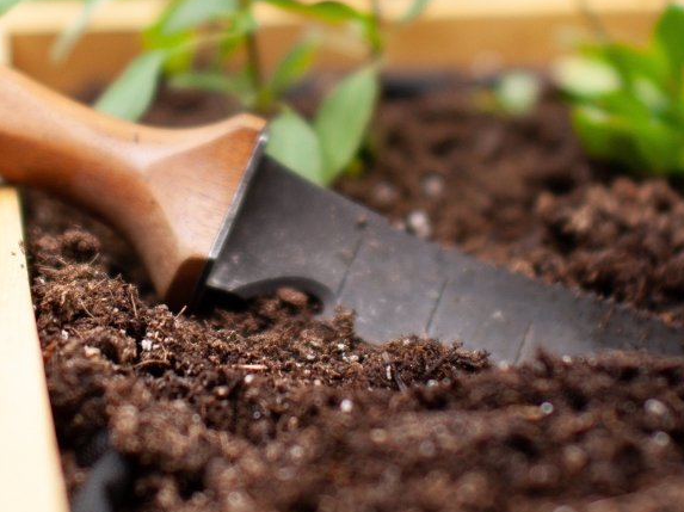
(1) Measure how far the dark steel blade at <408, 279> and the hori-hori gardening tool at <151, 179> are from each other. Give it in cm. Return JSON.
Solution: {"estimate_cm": 6.8}
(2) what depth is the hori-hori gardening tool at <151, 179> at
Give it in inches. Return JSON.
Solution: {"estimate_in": 21.3}
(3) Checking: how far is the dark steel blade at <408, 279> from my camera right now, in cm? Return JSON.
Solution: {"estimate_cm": 53.0}
